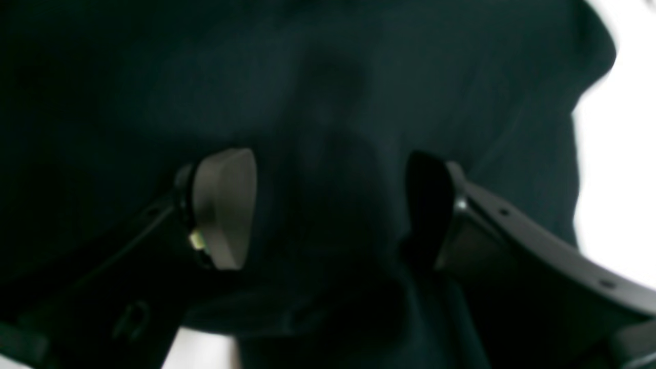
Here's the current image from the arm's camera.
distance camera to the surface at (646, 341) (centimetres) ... 4
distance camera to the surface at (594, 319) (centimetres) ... 5
